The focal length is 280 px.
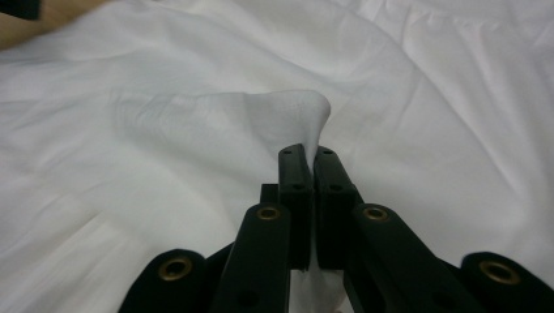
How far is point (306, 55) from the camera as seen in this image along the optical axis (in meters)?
0.258

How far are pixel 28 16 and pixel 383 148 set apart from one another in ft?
1.067

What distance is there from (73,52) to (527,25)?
0.424m

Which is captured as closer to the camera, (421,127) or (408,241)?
(408,241)

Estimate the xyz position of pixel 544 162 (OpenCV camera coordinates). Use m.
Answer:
(0.165, 0.003, 0.174)

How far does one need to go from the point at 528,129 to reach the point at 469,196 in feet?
0.229

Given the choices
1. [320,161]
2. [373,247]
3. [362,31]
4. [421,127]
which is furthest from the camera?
[362,31]

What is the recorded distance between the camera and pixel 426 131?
7.73 inches

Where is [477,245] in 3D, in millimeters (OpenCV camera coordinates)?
(110, 48, 153)

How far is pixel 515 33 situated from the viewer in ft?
0.783

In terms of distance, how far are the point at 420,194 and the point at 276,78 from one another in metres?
0.141

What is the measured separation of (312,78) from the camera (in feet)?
0.772

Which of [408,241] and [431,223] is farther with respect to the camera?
[431,223]

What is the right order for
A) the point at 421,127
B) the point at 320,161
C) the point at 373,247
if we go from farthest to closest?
the point at 421,127
the point at 320,161
the point at 373,247

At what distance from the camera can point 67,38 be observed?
30.2 cm

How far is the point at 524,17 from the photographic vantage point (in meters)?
0.248

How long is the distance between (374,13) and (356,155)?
6.77 inches

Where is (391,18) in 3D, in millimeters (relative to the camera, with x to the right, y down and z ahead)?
(111, -133, 271)

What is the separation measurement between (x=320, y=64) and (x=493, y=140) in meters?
0.141

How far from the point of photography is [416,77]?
225mm

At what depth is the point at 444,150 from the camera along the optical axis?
186 mm

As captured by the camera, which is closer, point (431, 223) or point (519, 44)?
point (431, 223)

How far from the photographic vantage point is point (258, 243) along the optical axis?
0.062 metres
